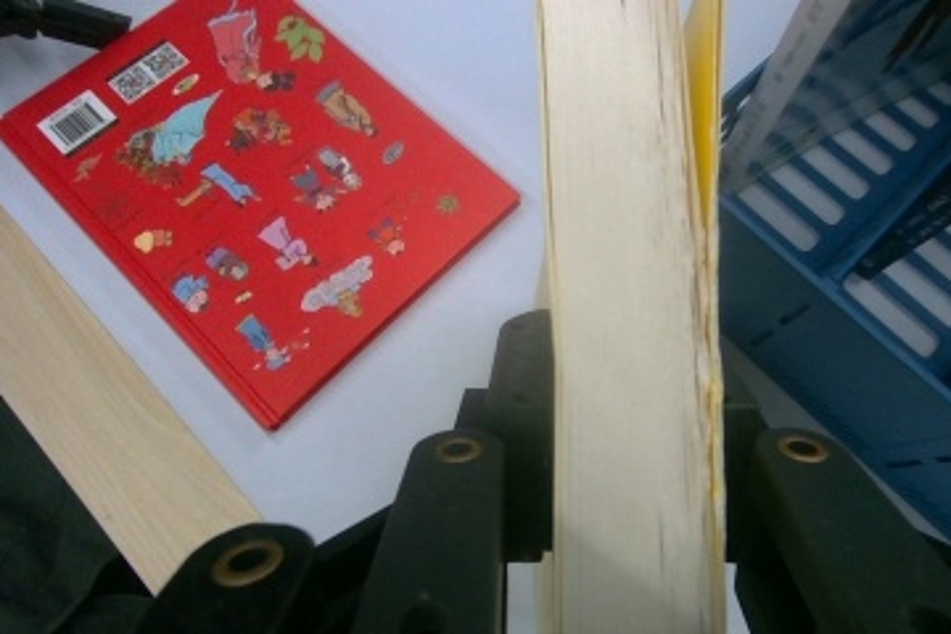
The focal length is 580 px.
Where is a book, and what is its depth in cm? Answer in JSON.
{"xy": [281, 199], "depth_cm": 30.9}
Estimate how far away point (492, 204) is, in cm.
31.2
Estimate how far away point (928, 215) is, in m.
0.247
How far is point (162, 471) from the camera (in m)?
0.292
